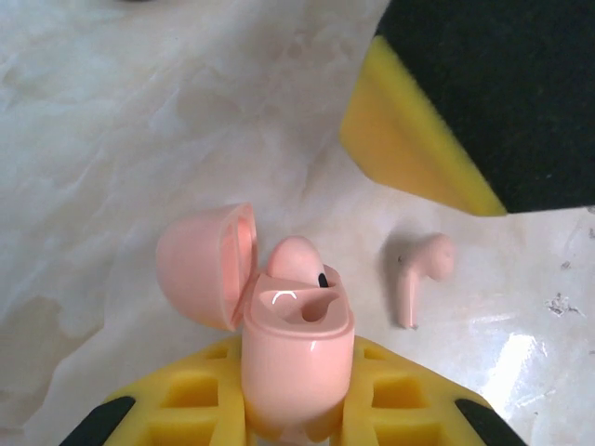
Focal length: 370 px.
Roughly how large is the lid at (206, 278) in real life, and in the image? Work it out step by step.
Actual size ≈ 2.3 cm
Endpoints: (206, 210), (206, 325)
Apparent size = 325 − 210 = 115 px
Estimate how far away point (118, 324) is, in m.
0.116
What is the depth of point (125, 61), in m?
0.153
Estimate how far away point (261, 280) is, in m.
0.081
